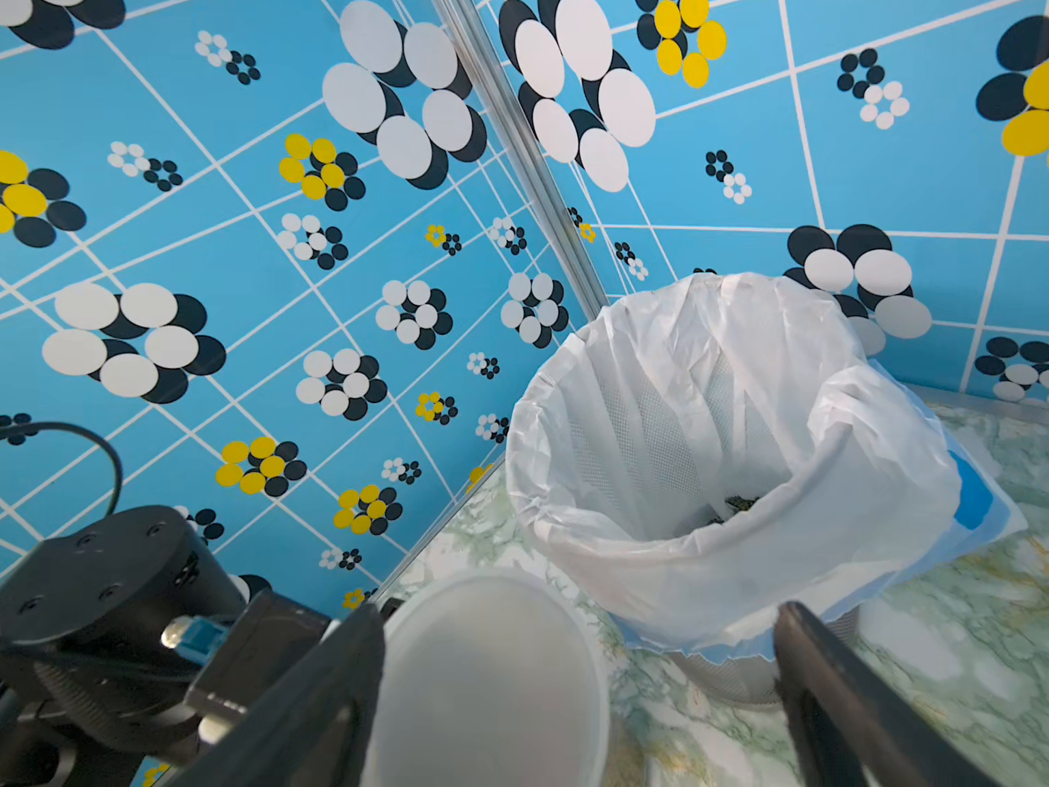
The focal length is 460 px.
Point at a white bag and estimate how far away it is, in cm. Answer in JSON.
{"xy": [595, 365], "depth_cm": 39.9}
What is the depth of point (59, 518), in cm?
50.3
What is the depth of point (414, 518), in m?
0.758
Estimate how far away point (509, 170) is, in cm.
73.9
